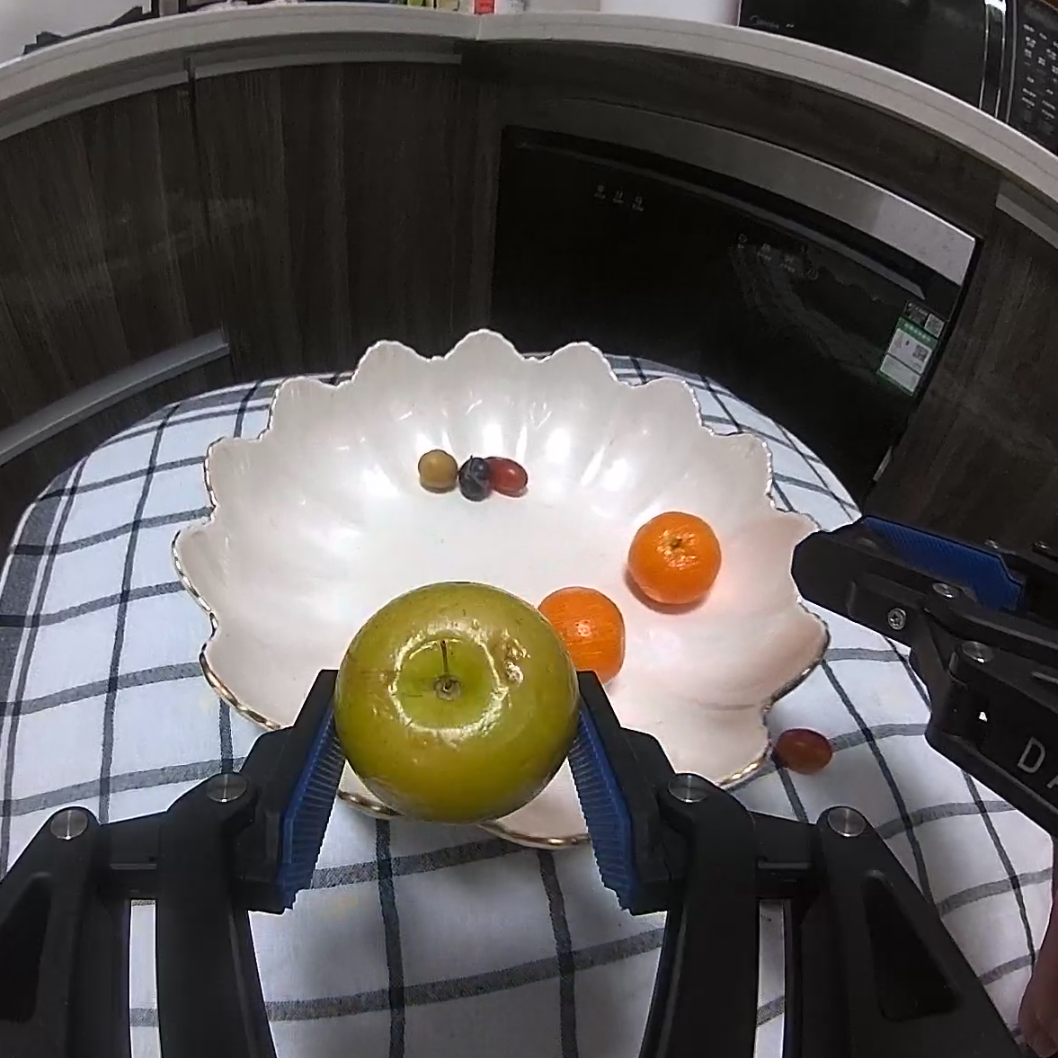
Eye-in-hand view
If the camera pans steadily, which direction, left or right, makes the bowl at (324, 526) drop out of view soonest?
right

Would a small pan to the left move the bowl at (324, 526) closer to the edge of the picture?
no

